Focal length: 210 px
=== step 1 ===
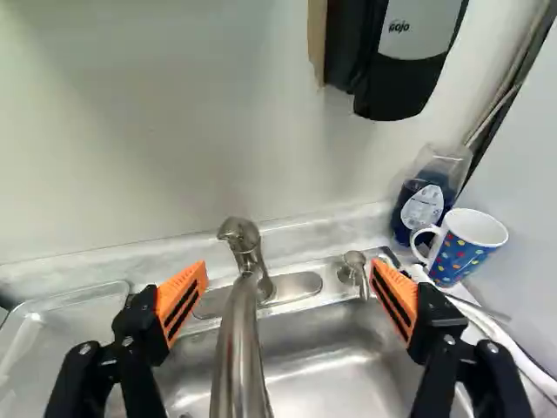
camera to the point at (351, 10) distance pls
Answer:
19.9 centimeters.
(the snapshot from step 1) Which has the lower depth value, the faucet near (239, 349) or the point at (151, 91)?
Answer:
The faucet near (239, 349).
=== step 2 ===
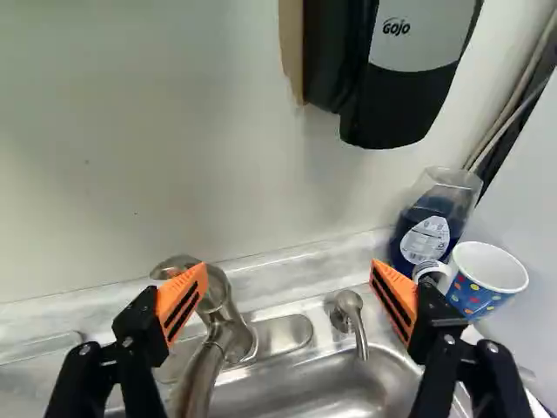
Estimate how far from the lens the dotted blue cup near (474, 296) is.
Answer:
27.7 centimeters.
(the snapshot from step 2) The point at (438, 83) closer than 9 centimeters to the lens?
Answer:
No.
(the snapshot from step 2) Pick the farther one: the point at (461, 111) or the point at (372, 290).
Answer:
The point at (372, 290).
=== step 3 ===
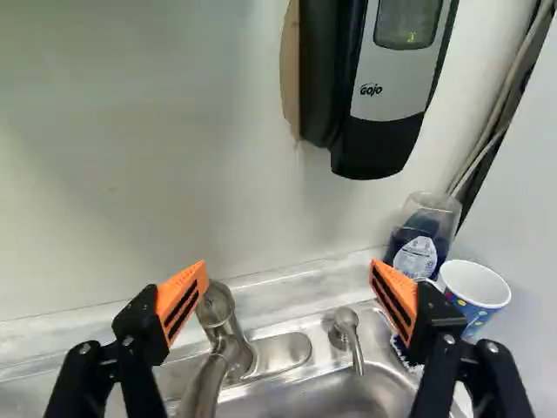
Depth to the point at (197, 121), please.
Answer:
24.0 centimeters.
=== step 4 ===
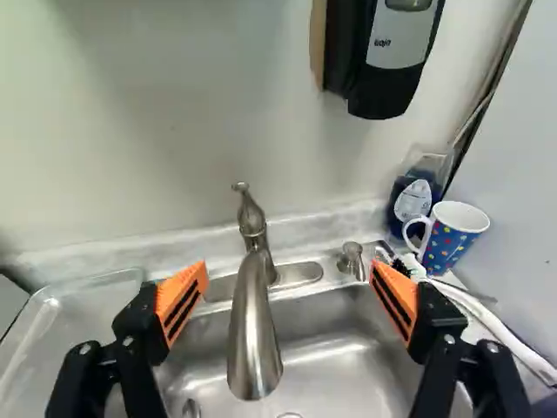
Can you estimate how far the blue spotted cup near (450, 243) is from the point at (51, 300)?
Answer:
80.4 centimeters.
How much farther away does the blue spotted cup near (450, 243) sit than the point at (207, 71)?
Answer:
8.1 centimeters.
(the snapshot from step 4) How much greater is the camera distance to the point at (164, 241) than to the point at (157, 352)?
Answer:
32.4 centimeters.
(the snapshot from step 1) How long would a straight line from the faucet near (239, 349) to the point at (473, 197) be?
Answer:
46.0 centimeters.
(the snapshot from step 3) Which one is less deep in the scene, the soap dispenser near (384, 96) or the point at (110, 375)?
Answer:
The point at (110, 375).
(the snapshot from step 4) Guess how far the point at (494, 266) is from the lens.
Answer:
36.6 centimeters.
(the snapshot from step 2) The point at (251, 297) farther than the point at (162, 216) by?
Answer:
11.7 centimeters.
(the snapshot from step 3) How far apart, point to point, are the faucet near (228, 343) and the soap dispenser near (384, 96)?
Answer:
32.5 centimeters.
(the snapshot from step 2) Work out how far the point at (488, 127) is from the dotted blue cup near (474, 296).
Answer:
25.3 centimeters.
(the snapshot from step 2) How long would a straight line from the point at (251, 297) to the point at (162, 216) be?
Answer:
22.1 centimeters.
